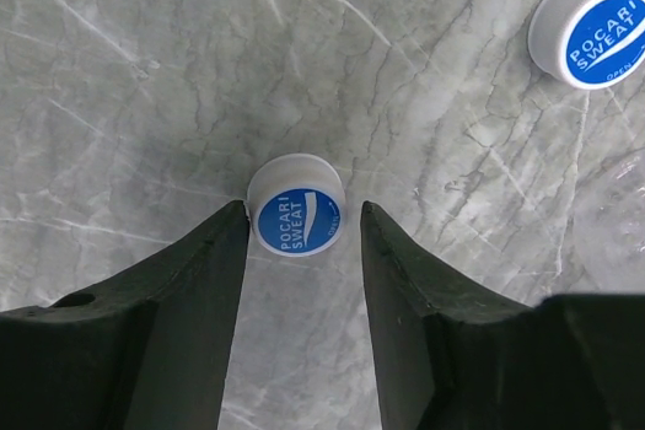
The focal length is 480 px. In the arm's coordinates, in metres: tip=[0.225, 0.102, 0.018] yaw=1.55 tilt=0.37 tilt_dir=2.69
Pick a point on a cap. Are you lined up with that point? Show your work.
Cap: at (592, 32)
Where the gripper would land: (301, 213)
Error right in the image ≈ 0.079 m
Error up in the image ≈ 0.055 m
Image right, in the arm's axes = (cos(yaw), sin(yaw)) = (cos(1.55), sin(1.55)) = (0.021, 1.000)
Image up, in the arm's axes = (-sin(yaw), cos(yaw)) = (-1.000, 0.021)
Move = error right × image right + error up × image up = 0.079 × (0.021, 1.000) + 0.055 × (-1.000, 0.021) = (-0.053, 0.080) m
New position = tip + move = (0.225, 0.102) + (-0.053, 0.080) = (0.172, 0.182) m
Length of the move = √((-0.053)² + 0.080²) = 0.096 m
Lined up (within 0.02 m)? 0.096 ≥ 0.02, so no
